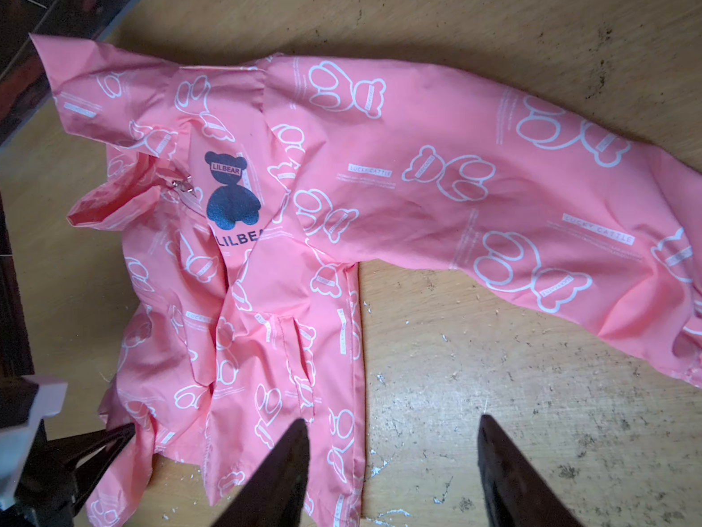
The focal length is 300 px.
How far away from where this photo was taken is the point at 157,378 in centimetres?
35.5

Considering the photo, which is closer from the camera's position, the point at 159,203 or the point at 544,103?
the point at 544,103

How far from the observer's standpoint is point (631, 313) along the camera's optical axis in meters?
0.168

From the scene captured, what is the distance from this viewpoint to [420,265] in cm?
19.7

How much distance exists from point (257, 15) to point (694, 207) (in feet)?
1.325

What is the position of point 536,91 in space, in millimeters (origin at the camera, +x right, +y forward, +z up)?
(135, 204, 117)

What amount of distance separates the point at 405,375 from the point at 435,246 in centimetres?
12.9

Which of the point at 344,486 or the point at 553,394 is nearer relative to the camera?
the point at 553,394

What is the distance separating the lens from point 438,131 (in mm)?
219

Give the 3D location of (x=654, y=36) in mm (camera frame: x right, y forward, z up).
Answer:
(192, 168, 133)

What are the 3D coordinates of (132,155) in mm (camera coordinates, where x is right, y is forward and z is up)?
(-248, 374, 116)

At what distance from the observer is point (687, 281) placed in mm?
143

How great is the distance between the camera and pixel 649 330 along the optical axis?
0.523 feet

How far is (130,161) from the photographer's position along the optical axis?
14.85 inches

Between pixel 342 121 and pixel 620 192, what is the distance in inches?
7.72

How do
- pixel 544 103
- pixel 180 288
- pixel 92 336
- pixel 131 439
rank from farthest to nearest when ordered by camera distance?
pixel 92 336
pixel 131 439
pixel 180 288
pixel 544 103

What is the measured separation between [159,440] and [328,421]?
27.5cm

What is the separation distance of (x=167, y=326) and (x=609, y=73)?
0.461m

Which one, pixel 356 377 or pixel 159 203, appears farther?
pixel 159 203

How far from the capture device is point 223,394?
35.0cm

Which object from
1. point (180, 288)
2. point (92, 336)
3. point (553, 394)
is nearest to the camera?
point (553, 394)

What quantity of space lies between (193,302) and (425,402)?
0.825ft

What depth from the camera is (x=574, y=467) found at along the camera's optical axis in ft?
0.673
